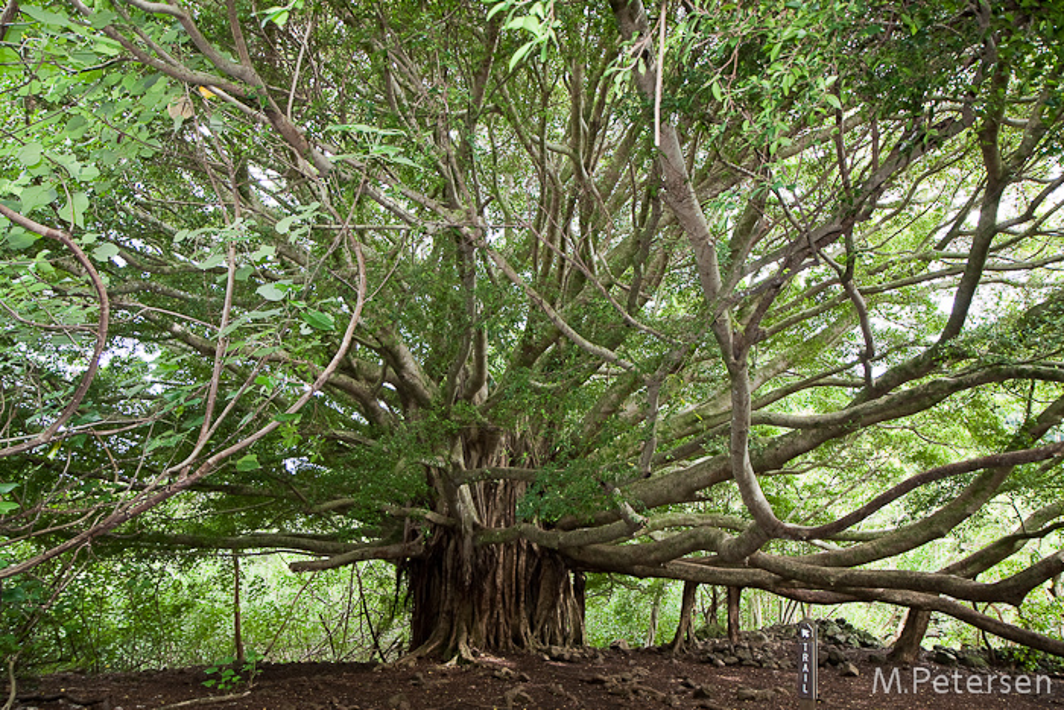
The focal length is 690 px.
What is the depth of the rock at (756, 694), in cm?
528.1
